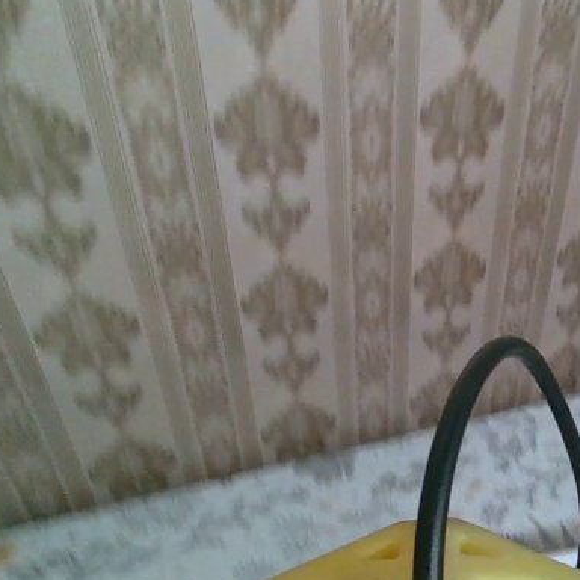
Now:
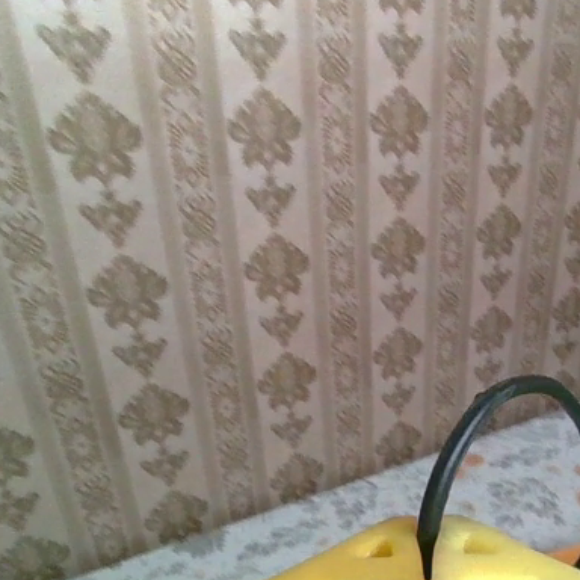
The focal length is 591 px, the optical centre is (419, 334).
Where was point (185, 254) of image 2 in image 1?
[347, 81]
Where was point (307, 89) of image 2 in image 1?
out of view
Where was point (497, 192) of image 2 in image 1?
out of view
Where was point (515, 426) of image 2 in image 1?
out of view
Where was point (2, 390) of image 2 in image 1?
[102, 250]
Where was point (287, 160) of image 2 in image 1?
out of view
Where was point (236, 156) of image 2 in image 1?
out of view
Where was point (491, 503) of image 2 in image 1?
out of view
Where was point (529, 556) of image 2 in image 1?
on the gripper
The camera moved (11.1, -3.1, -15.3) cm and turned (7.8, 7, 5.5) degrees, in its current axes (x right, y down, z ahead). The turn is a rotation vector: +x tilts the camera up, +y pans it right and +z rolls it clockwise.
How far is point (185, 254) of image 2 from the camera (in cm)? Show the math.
Match in image 1: (347, 81)
Lens distortion: small
Without the rotation = (347, 81) rotated by (-7.8, -7, -5.5) degrees = (258, 178)
Disparity in y = 178 - 254 = -76 px
Pixels from centre = 178 - 334 = -156 px
Depth = (focal length * move down - pixels from centre * move ahead) / disparity = (591 * (-3.1) - (-156) * (-15.3)) / (-76) = (-1832.1 - 2386.8) / (-76) = -4218.9 / (-76) = 55.5 cm
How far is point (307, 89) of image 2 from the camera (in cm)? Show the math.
Match in image 1: out of view, so can't triangulate
Depth: about 54.8 cm
